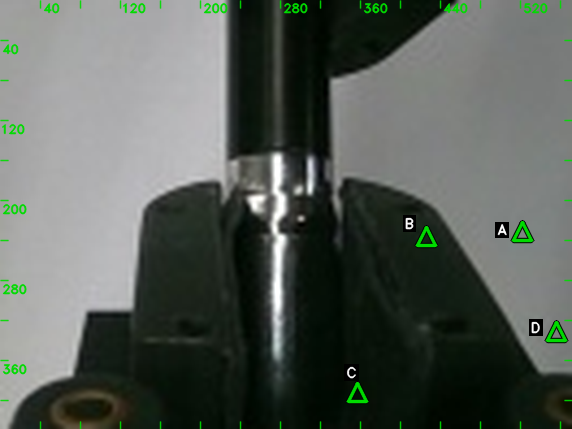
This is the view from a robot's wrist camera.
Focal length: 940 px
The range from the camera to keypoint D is 21.5 cm.
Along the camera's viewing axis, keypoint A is 21.9 cm out.
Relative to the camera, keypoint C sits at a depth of 8.6 cm.
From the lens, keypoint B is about 8.8 cm away.
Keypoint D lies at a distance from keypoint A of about 2.3 cm.
